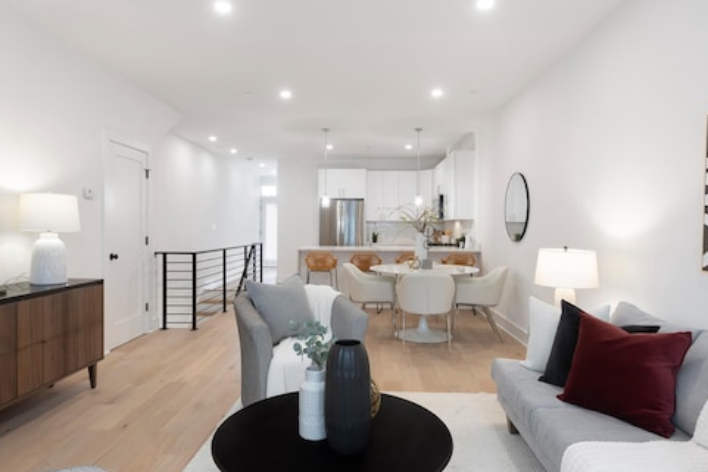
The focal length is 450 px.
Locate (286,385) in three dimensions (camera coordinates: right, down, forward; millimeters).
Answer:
(-412, 908, 2709)

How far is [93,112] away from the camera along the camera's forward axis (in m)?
4.06

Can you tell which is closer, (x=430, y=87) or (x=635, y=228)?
(x=635, y=228)

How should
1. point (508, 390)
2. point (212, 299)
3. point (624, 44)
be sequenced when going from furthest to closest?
1. point (212, 299)
2. point (624, 44)
3. point (508, 390)

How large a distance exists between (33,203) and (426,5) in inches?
117

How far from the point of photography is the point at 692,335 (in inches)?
82.8

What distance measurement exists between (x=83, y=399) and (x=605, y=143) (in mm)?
4164

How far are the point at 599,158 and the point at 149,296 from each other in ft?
15.6

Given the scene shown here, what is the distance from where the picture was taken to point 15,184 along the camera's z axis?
10.6 ft

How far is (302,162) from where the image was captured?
9293 millimetres

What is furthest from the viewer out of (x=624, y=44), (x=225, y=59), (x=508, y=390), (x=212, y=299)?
(x=212, y=299)

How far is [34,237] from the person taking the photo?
338 cm

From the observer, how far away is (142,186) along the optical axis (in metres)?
5.02

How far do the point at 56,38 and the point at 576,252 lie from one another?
4244 millimetres

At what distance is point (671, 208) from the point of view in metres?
2.57

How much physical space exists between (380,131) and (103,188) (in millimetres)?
3923

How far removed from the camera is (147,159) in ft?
16.9

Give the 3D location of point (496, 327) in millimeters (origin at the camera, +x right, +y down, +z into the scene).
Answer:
(1656, 1063, 5299)

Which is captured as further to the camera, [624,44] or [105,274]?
[105,274]

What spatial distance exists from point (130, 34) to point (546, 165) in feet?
12.2

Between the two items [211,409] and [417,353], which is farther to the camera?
[417,353]

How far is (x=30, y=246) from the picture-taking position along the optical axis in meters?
3.34

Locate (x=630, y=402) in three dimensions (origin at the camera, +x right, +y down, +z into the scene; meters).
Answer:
(1.17, 0.71, 1.95)
